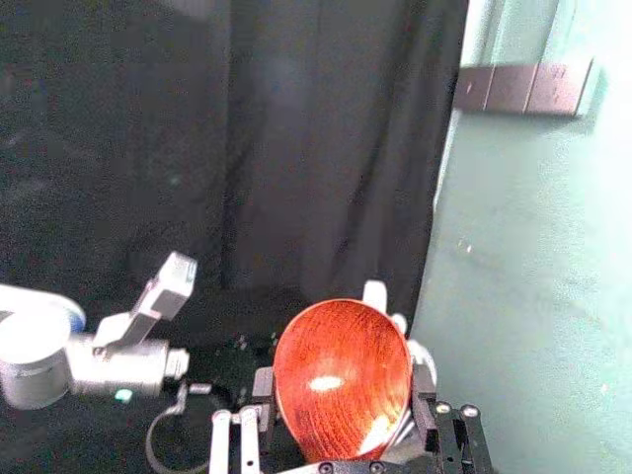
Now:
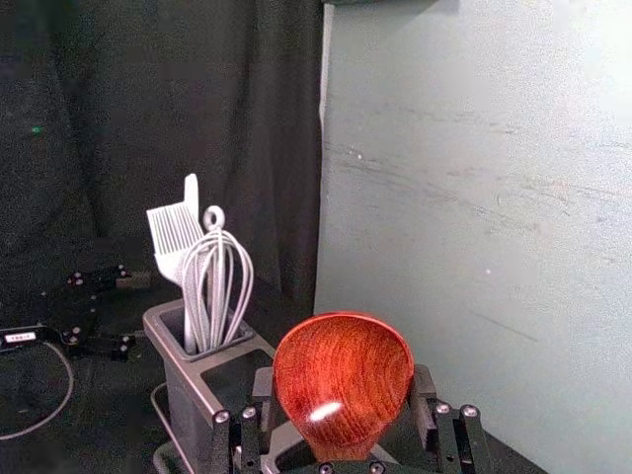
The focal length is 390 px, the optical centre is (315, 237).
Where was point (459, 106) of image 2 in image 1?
[585, 219]
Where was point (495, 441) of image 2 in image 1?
out of view
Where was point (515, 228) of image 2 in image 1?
out of view
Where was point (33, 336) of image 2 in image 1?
[208, 384]
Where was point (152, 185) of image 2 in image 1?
[275, 248]
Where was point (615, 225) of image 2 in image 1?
out of view
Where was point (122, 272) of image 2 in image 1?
[274, 341]
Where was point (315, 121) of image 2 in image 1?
[428, 210]
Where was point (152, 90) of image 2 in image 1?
[293, 169]
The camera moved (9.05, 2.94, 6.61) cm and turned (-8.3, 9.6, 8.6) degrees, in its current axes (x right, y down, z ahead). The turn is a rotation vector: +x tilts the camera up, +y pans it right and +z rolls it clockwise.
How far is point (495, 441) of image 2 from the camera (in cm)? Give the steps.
Match in image 1: out of view, so can't triangulate
Estimated depth ≈ 40.1 cm
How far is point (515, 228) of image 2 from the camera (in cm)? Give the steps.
Match in image 1: out of view, so can't triangulate
Estimated depth ≈ 63.8 cm
